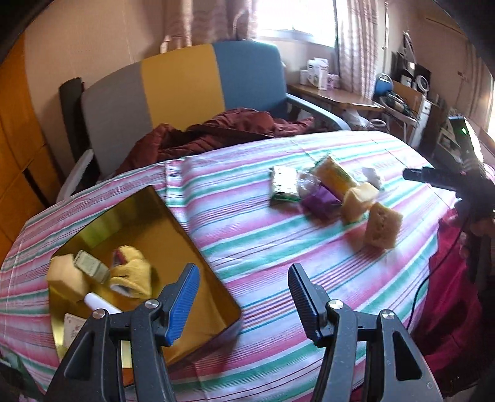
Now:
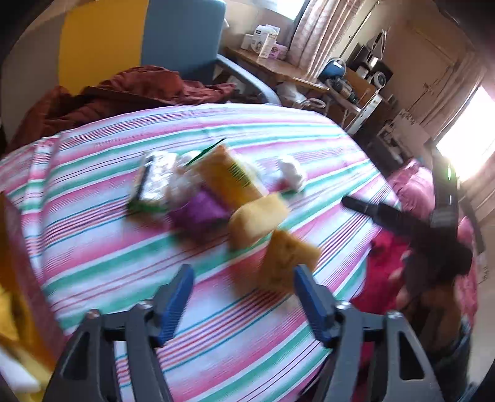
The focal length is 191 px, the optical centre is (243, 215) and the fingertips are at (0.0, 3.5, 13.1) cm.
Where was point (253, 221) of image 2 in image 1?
[359, 195]
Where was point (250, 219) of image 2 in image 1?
[357, 194]
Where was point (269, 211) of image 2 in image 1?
[367, 189]
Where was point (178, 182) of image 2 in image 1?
[304, 182]
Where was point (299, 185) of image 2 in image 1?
[380, 183]
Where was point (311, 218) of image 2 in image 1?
[392, 206]
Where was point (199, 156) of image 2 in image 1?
[314, 166]
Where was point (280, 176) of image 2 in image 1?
[365, 180]
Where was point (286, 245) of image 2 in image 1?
[380, 211]
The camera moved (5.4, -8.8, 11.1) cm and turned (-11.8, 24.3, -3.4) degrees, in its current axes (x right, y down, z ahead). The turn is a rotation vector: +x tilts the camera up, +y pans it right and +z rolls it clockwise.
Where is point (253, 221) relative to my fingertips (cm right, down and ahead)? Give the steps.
In image 1: (359, 195)
Lens distortion: large, but it has little effect on this depth
Corrected for the turn = (359, 195) rotated by (11.8, -24.3, 3.4) degrees = (270, 163)
Parallax in y = 163 - 221 = -58 px
Pixels from centre = 163 - 215 = -52 px
Depth = (focal length * move down - pixels from centre * move ahead) / parallax = (191 * (-8.8) - (-52) * 11.1) / (-58) = (-1680.8 - (-577.2)) / (-58) = -1103.6 / (-58) = 19.0 cm
Right of the camera = (x - centre x) * depth / focal length = (253 - 243) * 19.0 / 191 = 1.0 cm
Down from the camera = (y - centre y) * depth / focal length = (221 - 215) * 19.0 / 191 = 0.6 cm
From the fingertips = (right, down, depth) - fingertips = (1.0, 0.6, 19.0) - (0.0, 3.5, 13.1) = (1.0, -2.9, 5.9) cm
Between the fingers? no
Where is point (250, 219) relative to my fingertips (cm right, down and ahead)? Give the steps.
In image 1: (357, 194)
Lens distortion: large, but it has little effect on this depth
Corrected for the turn = (357, 194) rotated by (11.8, -24.3, 3.4) degrees = (269, 162)
Parallax in y = 162 - 219 = -57 px
Pixels from centre = 162 - 215 = -53 px
Depth = (focal length * move down - pixels from centre * move ahead) / parallax = (191 * (-8.8) - (-53) * 11.1) / (-57) = (-1680.8 - (-588.3)) / (-57) = -1092.5 / (-57) = 19.2 cm
Right of the camera = (x - centre x) * depth / focal length = (250 - 243) * 19.2 / 191 = 0.7 cm
Down from the camera = (y - centre y) * depth / focal length = (219 - 215) * 19.2 / 191 = 0.4 cm
From the fingertips = (right, down, depth) - fingertips = (0.7, 0.4, 19.2) - (0.0, 3.5, 13.1) = (0.7, -3.1, 6.1) cm
Between the fingers? no
